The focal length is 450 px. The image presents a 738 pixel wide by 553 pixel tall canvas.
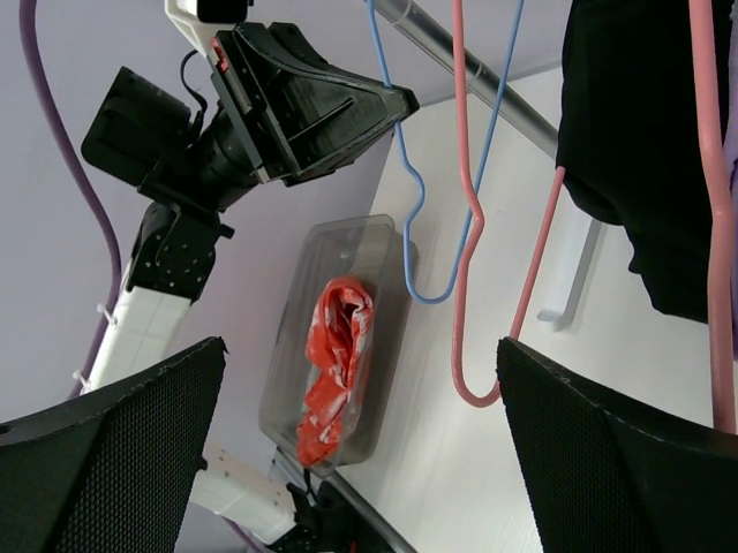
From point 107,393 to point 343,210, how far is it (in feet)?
3.048

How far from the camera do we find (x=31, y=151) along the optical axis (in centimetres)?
68.8

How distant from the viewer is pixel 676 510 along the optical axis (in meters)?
0.063

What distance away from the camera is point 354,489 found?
74.3 centimetres

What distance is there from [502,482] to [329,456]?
28.2 cm

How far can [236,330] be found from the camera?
2.973ft

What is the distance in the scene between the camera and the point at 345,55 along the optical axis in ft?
2.721

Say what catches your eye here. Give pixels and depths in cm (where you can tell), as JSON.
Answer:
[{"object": "pink hangers", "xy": [461, 115]}, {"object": "trousers", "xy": [336, 369], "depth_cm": 75.0}]

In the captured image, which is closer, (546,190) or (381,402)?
(546,190)

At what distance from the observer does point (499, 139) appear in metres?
0.704

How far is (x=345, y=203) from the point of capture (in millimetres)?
1008

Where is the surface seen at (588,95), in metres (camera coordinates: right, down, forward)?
(0.119, -0.101, 0.243)

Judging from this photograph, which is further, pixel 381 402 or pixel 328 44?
pixel 328 44

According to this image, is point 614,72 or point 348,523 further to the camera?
point 348,523

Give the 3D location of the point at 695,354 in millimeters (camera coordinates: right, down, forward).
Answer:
(302, 68, 412)

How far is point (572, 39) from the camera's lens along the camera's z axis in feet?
0.879

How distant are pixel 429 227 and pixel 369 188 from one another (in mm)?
299

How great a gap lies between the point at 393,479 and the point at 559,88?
622 mm
